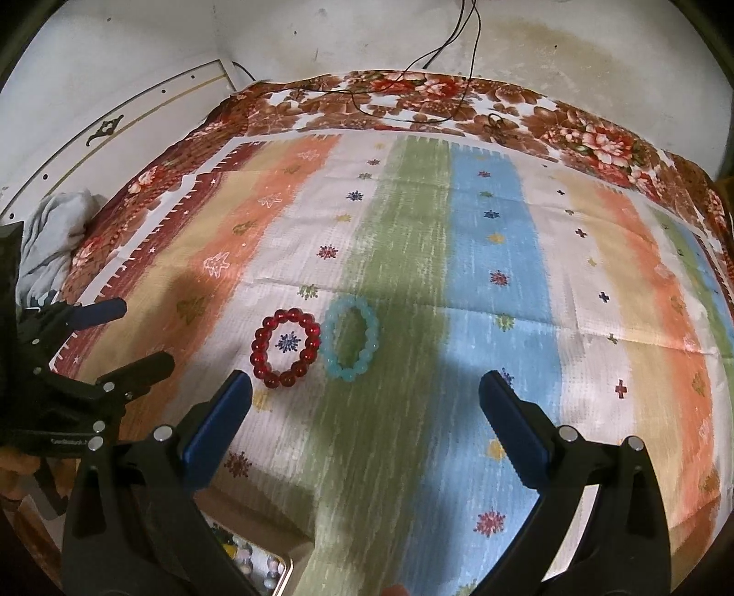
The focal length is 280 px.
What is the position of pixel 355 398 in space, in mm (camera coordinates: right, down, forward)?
(-9, 79, 211)

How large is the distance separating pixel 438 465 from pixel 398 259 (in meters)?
0.206

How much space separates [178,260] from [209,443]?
1.132ft

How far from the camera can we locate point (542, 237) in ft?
1.021

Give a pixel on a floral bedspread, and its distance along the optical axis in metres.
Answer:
(413,99), 0.631 metres

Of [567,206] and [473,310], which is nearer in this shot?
[473,310]

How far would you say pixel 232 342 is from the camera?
0.245 metres

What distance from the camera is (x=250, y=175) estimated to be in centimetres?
44.6

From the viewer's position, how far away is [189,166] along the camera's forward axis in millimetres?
514

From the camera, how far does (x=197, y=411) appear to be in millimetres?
75

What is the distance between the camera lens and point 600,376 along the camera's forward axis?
0.195m

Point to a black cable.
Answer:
(452, 117)

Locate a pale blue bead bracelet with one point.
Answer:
(351,344)

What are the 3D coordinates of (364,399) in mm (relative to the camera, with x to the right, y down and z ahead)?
(-2, 80, 210)

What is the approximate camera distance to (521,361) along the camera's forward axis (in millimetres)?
217

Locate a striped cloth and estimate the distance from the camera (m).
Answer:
[408, 239], 0.320 m

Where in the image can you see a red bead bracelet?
(286, 347)

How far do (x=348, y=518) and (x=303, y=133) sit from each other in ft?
2.230

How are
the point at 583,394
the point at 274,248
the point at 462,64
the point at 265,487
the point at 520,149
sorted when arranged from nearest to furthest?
the point at 265,487
the point at 583,394
the point at 274,248
the point at 520,149
the point at 462,64

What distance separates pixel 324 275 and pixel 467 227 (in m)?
0.184

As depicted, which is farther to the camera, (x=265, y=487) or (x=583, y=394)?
(x=583, y=394)

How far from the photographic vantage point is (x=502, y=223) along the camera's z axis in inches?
13.06
